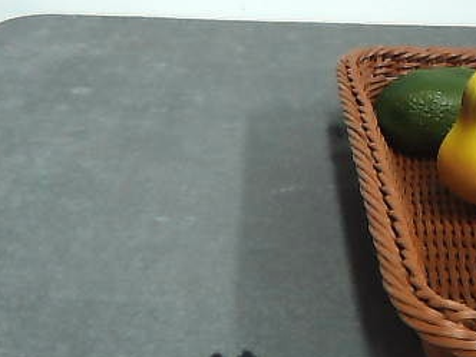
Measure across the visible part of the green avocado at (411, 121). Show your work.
True size: about 5.6 cm
Endpoints: (400, 151), (431, 68)
Size in pixels = sqrt((431 - 400)^2 + (151 - 68)^2) = 89 px
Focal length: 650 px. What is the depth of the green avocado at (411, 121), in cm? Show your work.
Distance = focal length * true size / size in pixels = 650 * 5.6 / 89 = 40.9 cm
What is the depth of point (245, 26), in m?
0.692
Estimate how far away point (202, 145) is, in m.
0.456
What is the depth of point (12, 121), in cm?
48.2
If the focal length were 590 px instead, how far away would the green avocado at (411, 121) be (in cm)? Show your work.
Distance = focal length * true size / size in pixels = 590 * 5.6 / 89 = 37.1 cm
